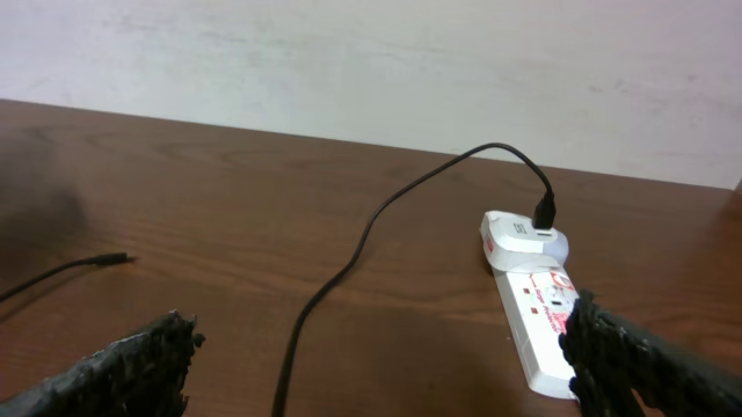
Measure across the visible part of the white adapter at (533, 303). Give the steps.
Actual size ~ 6.0 cm
Edge pixels: (506, 313), (574, 290)
Apparent size = sqrt((574 - 506)**2 + (313 - 290)**2) = 72 px
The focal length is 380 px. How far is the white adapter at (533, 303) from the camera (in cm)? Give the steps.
Distance from the camera = focal length * actual size / apparent size = 380 * 6.0 / 72 = 31.7 cm
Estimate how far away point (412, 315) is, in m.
0.31
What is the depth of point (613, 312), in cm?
33.4
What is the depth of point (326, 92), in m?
0.58
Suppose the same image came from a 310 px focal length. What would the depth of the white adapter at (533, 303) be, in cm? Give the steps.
Distance from the camera = focal length * actual size / apparent size = 310 * 6.0 / 72 = 25.8 cm
